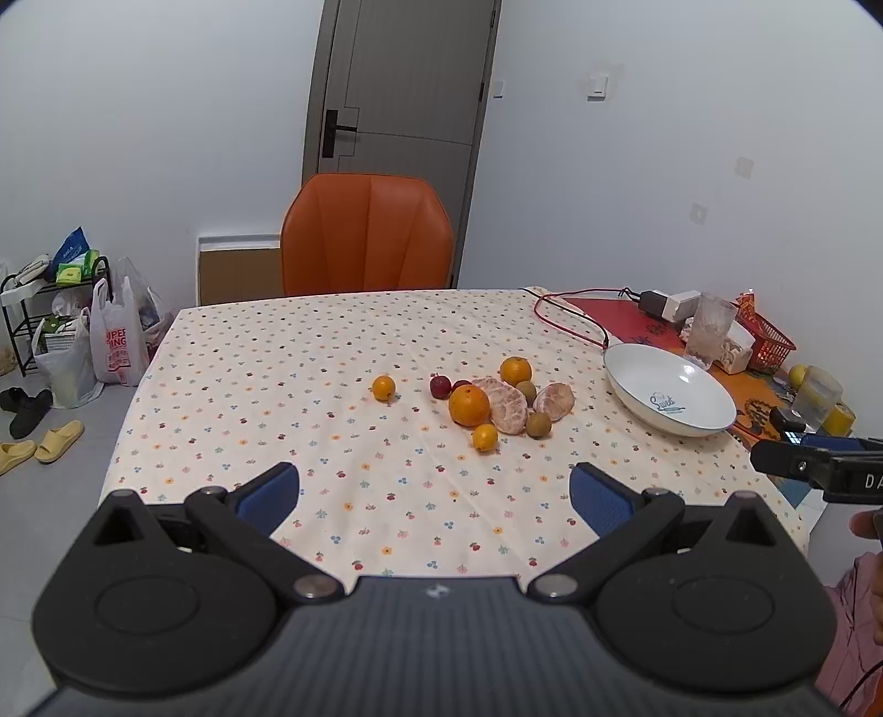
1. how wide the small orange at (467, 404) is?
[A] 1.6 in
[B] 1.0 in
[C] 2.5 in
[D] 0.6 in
[A]
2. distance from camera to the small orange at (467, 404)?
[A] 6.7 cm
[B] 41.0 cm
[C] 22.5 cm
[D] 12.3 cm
[B]
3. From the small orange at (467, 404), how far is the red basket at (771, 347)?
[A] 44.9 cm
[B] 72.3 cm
[B]
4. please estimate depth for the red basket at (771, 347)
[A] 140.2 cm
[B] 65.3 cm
[B]
